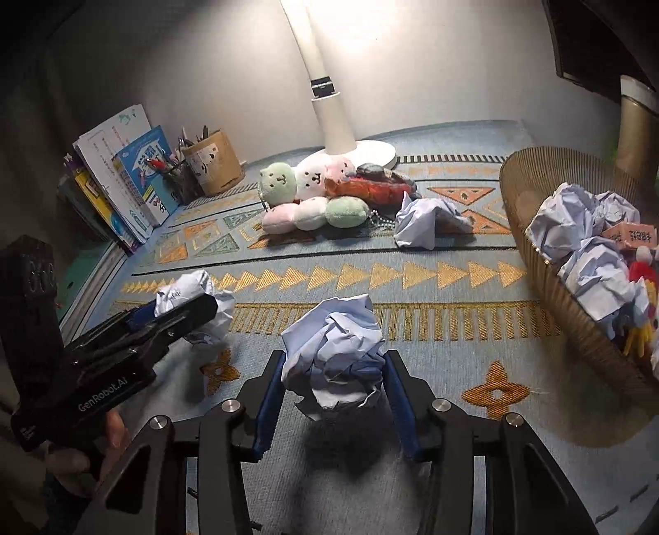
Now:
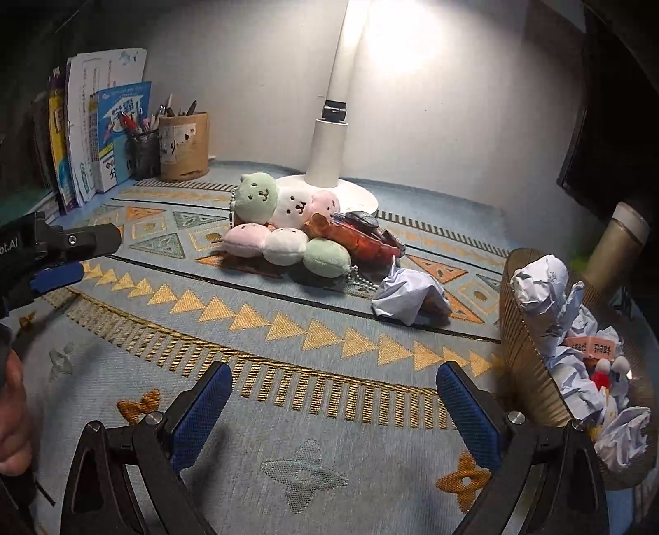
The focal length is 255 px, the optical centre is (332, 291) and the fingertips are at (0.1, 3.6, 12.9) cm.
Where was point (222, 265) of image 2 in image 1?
[269, 245]
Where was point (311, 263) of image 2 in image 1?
[332, 220]
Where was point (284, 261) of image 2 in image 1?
[312, 225]
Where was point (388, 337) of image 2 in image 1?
[412, 263]
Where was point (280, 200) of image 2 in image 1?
[298, 179]
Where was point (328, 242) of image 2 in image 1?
[343, 198]
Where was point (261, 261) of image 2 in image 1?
[298, 231]
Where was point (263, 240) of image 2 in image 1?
[292, 215]
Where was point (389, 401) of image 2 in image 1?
[413, 318]
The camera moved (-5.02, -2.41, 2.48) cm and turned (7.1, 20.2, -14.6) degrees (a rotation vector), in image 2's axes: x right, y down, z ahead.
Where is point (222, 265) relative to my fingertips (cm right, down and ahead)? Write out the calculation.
Same point in image 1: (269, 245)
Lens distortion: too large to triangulate
Depth by eye ~ 21.7 cm
Right of the camera ~ -10.1 cm
Down from the camera ~ -2.4 cm
Offset = (right, down, depth) - fingertips = (-10.1, -2.4, 21.7) - (0.1, 3.6, 12.9) = (-10.2, -6.0, 8.8) cm
Would the fingertips close on that exact spot? no
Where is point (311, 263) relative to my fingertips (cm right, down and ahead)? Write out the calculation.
Same point in image 1: (332, 220)
Lens distortion: small
Without the rotation = (332, 220) rotated by (-7.1, -20.2, 14.6) degrees = (255, 241)
Parallax in x = 255 - 311 = -56 px
Pixels from centre = 255 - 332 = -77 px
Depth = (focal length * move right - pixels from centre * move ahead) / parallax = (255 * (-5.02) - (-77) * 2.48) / (-56) = (-1280.1 - (-190.96)) / (-56) = -1089.14 / (-56) = 19.4 cm
Right of the camera = (x - centre x) * depth / focal length = (311 - 332) * 19.4 / 255 = -1.6 cm
Down from the camera = (y - centre y) * depth / focal length = (263 - 291) * 19.4 / 255 = -2.1 cm
Offset = (right, down, depth) - fingertips = (-1.6, -2.1, 19.4) - (0.1, 3.6, 12.9) = (-1.7, -5.7, 6.5) cm
Would the fingertips close on that exact spot? no
